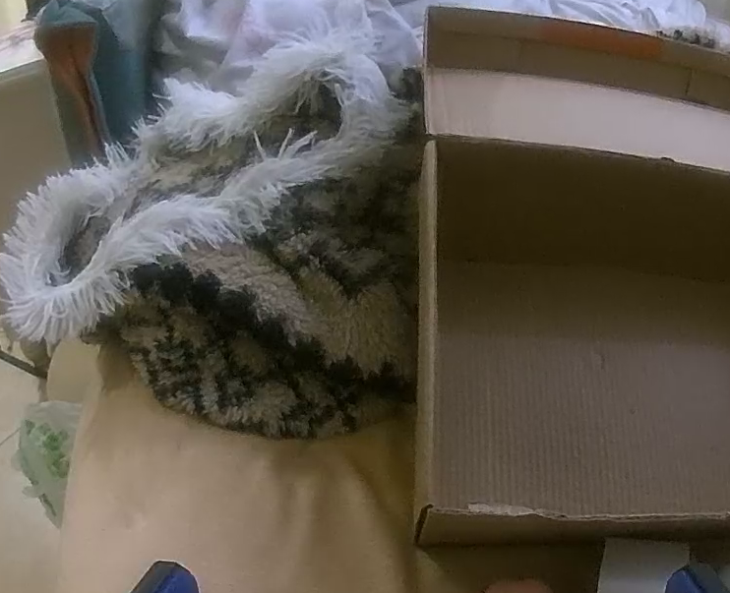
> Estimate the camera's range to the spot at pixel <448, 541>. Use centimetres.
Approximately 26.6 cm
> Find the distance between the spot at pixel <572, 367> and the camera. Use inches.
Approximately 13.4 in
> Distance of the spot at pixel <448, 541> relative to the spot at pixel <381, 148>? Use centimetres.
Approximately 22.3 cm
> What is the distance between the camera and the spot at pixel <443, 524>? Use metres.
Approximately 0.231 m
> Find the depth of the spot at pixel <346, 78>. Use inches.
Approximately 13.7 in
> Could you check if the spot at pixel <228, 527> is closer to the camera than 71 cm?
Yes
